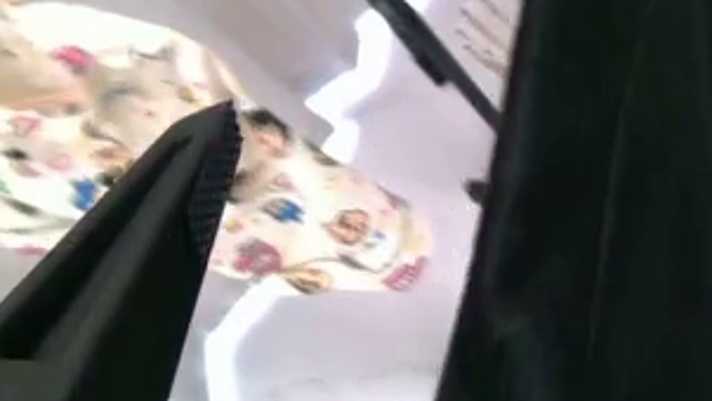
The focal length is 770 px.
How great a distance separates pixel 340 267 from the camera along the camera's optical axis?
0.831m

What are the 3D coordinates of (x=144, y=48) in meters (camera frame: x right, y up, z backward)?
(-0.156, 0.115, -0.599)

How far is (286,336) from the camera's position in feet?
4.752

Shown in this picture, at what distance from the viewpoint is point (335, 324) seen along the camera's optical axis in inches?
56.04

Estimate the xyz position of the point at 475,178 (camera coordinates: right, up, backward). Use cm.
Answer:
(22.5, 4.2, -142.4)

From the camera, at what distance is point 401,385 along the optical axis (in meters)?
1.322

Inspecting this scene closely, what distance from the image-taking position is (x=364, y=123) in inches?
62.39

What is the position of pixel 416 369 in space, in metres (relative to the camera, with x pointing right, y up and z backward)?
(0.106, -0.284, -1.324)

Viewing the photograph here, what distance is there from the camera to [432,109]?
1.535 m

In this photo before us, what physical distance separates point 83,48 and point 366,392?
89.9 centimetres

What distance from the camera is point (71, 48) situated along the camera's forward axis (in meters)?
0.592

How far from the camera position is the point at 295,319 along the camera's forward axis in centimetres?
145.6

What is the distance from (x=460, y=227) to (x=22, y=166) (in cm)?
87.5

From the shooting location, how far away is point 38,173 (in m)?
0.658
